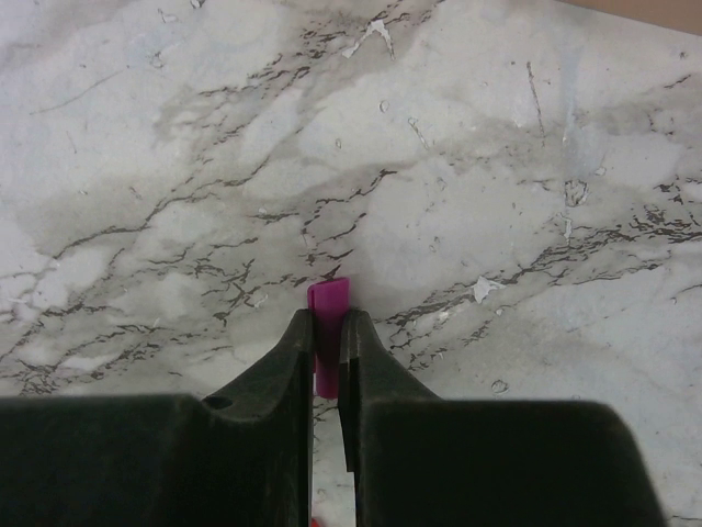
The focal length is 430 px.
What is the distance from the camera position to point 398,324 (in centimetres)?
15.2

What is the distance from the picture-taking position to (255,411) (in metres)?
0.068

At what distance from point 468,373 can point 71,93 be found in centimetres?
16.6

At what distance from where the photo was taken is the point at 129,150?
144 millimetres

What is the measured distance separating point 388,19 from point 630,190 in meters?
0.096

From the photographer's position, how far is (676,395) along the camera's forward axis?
15.4 cm

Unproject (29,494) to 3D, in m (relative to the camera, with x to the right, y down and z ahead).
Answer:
(-0.023, 0.016, 0.030)

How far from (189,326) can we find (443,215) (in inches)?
3.86

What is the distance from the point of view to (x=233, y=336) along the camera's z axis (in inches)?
6.12

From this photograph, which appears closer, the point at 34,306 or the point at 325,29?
the point at 325,29

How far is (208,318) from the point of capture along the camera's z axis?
0.507 ft

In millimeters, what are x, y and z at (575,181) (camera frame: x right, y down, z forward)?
(73, -28, 141)

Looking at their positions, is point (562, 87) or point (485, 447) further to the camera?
point (562, 87)

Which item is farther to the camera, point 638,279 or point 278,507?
point 638,279

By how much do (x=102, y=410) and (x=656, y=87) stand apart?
167 millimetres

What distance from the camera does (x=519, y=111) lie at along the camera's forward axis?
137 millimetres

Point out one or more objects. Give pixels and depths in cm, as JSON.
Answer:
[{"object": "pink cap", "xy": [327, 294], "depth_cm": 14.3}]

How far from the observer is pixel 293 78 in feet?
0.451
